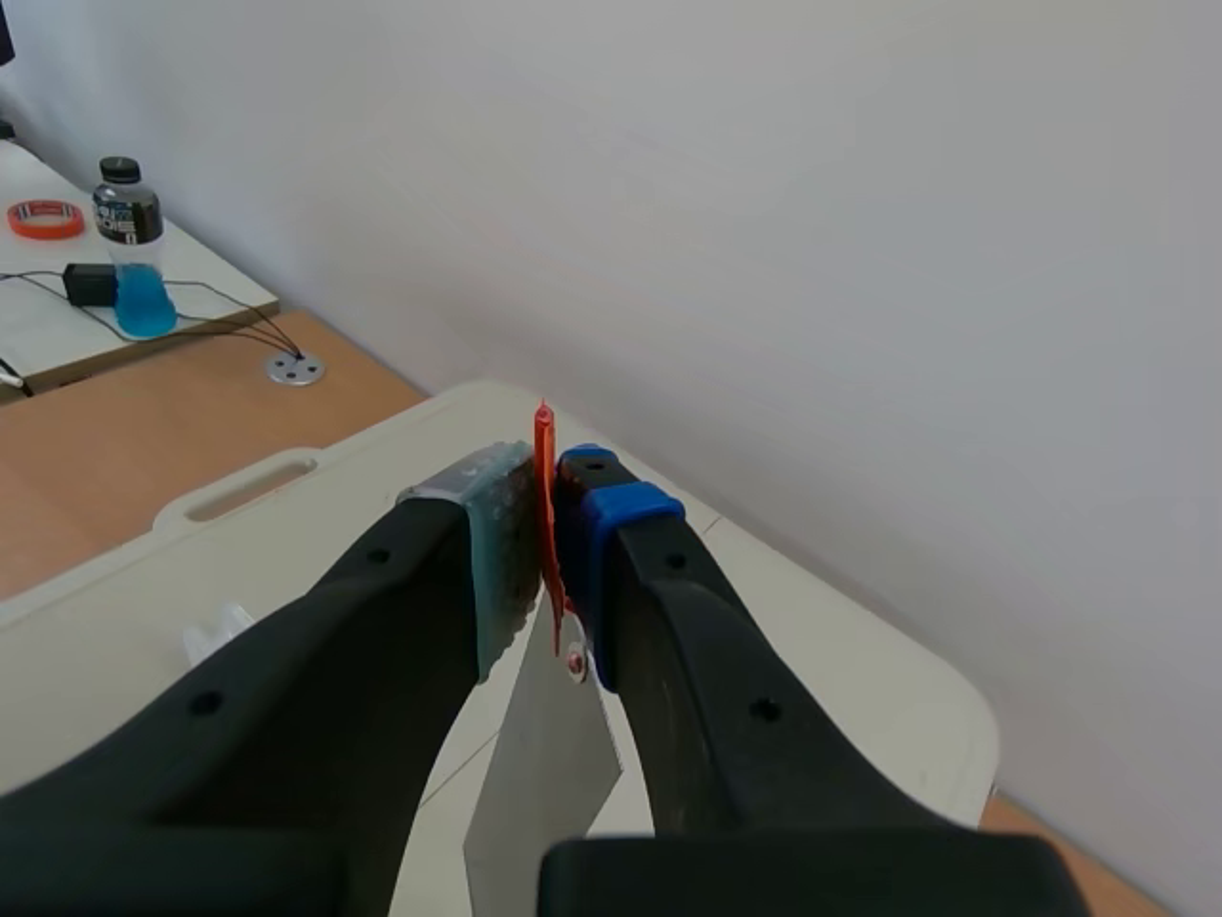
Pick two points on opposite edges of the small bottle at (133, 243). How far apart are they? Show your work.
True span ≈ 22.3 cm
Endpoints: (118, 158), (150, 336)
Span in pixels = √((150 − 118)² + (336 − 158)²) = 181 px
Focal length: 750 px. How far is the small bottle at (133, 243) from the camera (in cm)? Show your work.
Distance = focal length × true span ÷ span in pixels = 750 × 22.3 ÷ 181 = 92.4 cm
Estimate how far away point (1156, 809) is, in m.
0.696
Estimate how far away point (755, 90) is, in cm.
61.4
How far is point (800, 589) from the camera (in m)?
0.618
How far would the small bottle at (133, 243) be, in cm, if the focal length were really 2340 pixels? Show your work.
Distance = focal length × true span ÷ span in pixels = 2340 × 22.3 ÷ 181 = 288.3 cm
